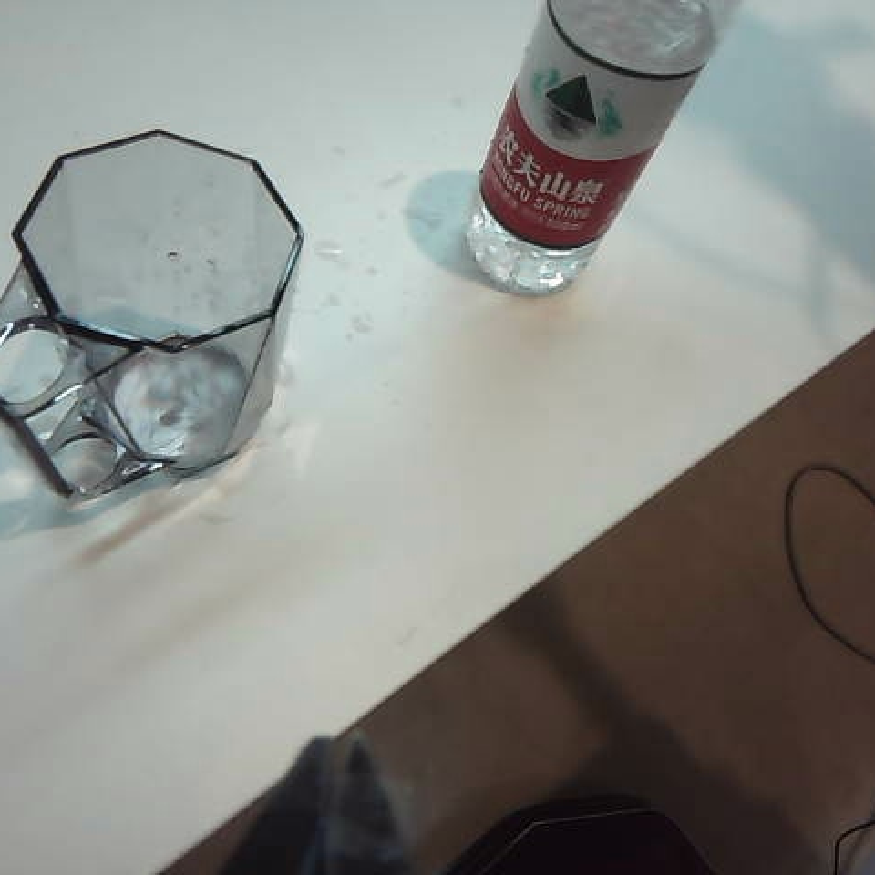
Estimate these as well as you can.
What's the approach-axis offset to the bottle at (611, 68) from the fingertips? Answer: 24.7 cm
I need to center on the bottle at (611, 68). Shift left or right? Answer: right
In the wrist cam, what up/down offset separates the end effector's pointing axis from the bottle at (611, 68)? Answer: up by 5.3 cm
